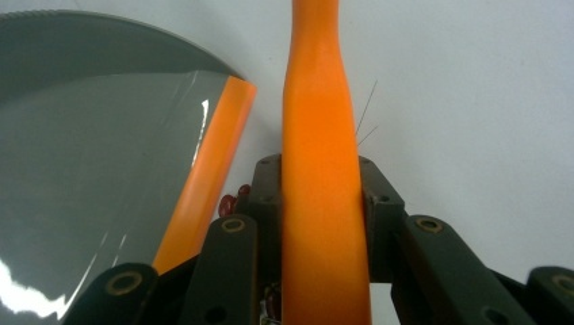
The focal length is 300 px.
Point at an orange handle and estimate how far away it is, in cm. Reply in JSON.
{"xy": [325, 271], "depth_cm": 7.4}
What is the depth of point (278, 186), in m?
0.09
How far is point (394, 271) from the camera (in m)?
0.08
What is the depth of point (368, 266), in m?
0.08
